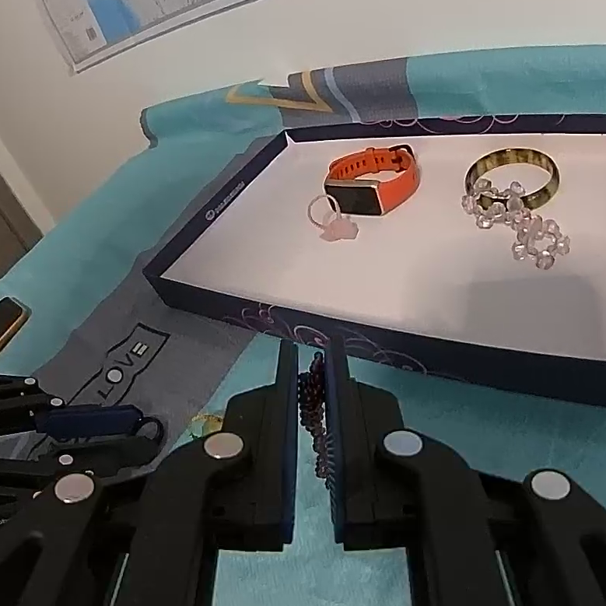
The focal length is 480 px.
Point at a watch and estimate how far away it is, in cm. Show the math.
Pixel: (371, 197)
Endpoints: (325, 185), (419, 177)
Apparent size = sqrt((419 - 325)**2 + (185 - 177)**2) = 94 px
Real size ~ 6.4 cm
Depth = focal length * real size / apparent size = 480 * 6.4 / 94 = 32.7 cm
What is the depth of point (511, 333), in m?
0.203
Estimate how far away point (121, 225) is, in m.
0.471
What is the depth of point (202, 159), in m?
0.533
